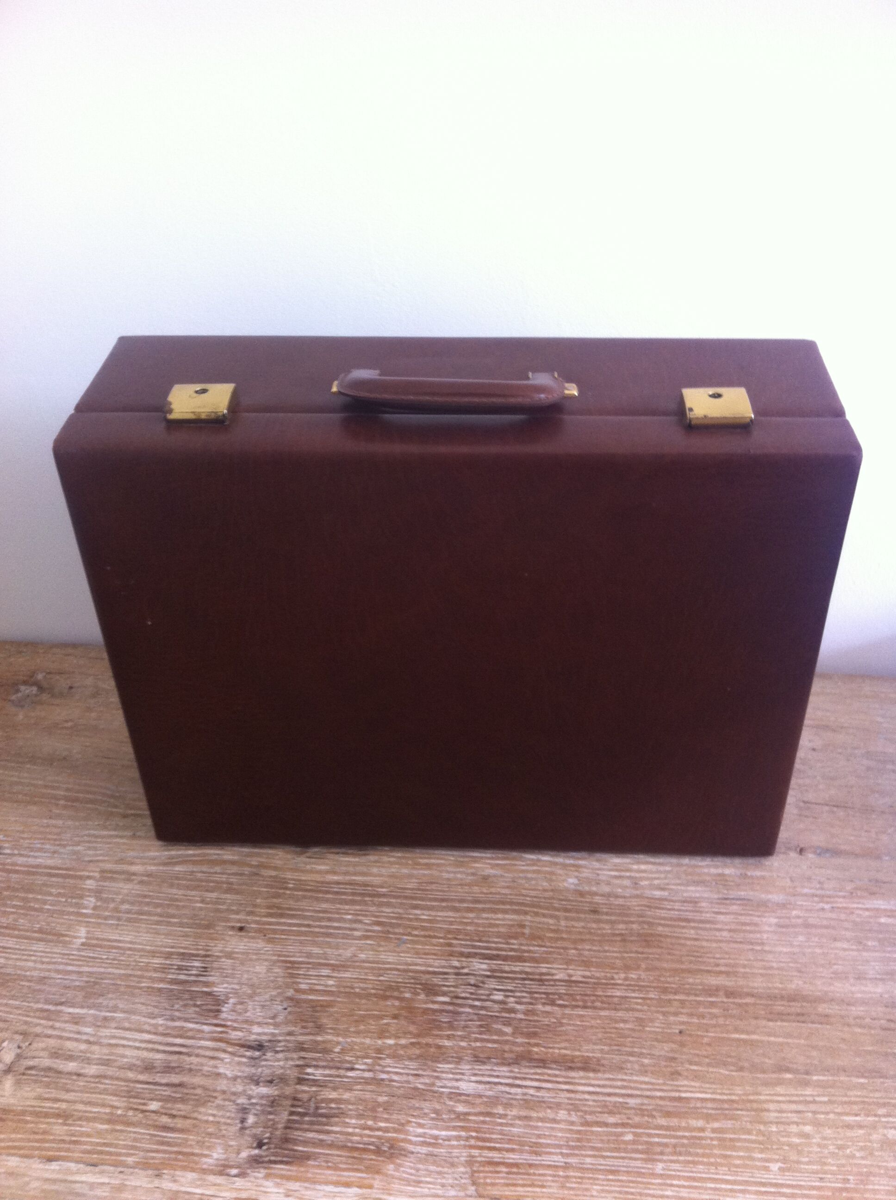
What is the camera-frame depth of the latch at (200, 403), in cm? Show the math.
Edges: (166, 401), (231, 402)
True size across the line of sight: about 3.8 cm
Apparent size = sqrt((231 - 166)^2 + (402 - 401)^2) = 65 px
Focal length: about 1210 px
Depth = focal length * true size / apparent size = 1210 * 3.8 / 65 = 70.7 cm
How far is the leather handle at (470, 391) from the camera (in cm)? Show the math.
Edges: (330, 390), (577, 394)
True size across the line of sight: about 14.4 cm
Apparent size = sqrt((577 - 330)^2 + (394 - 390)^2) = 247 px
Depth = focal length * true size / apparent size = 1210 * 14.4 / 247 = 70.5 cm
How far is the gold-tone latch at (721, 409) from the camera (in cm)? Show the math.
Edges: (684, 407), (751, 406)
True size across the line of sight: about 3.9 cm
Apparent size = sqrt((751 - 684)^2 + (407 - 406)^2) = 67 px
Depth = focal length * true size / apparent size = 1210 * 3.9 / 67 = 70.4 cm
